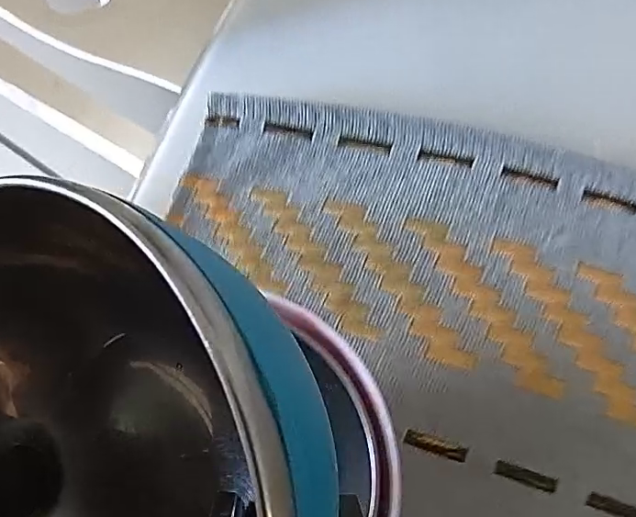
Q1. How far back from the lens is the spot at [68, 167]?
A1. 83.1 centimetres

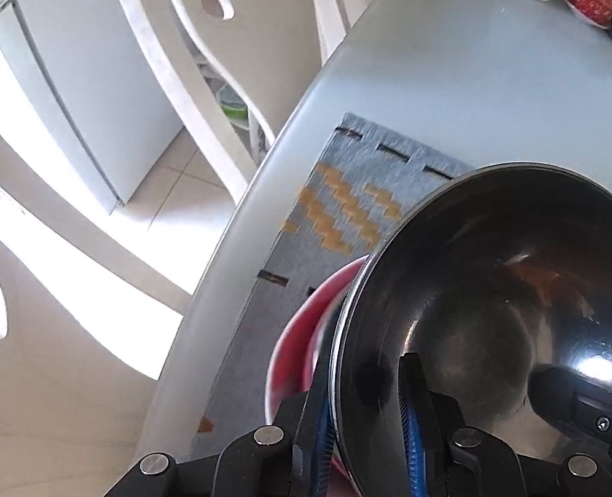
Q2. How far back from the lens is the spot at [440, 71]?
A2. 33.2 centimetres

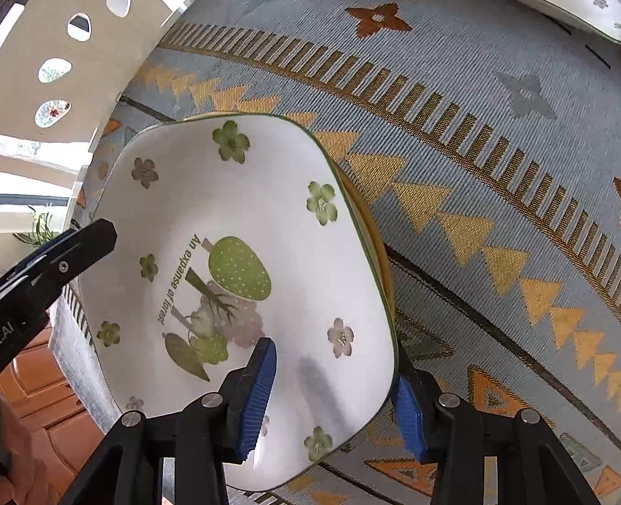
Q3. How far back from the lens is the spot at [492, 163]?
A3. 11.4 centimetres

